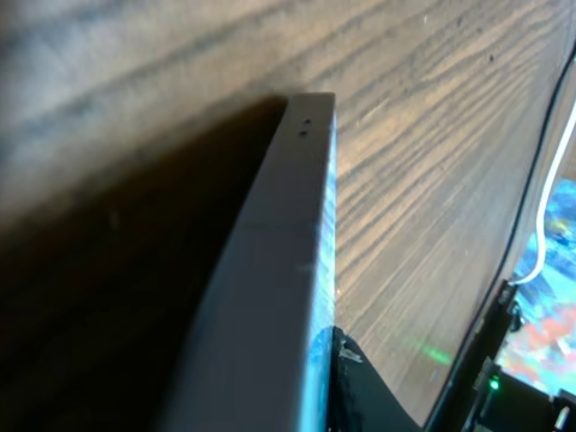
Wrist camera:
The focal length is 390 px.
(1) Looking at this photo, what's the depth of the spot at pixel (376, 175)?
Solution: 10.9 centimeters.
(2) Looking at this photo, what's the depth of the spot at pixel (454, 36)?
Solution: 11.9 centimeters.
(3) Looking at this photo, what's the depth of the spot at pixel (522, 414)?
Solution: 36.0 centimeters.
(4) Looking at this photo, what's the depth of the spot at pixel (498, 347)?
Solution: 42.3 centimeters.
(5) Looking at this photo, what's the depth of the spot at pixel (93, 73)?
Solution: 4.6 centimeters.
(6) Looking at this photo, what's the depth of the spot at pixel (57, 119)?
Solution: 4.5 centimeters.
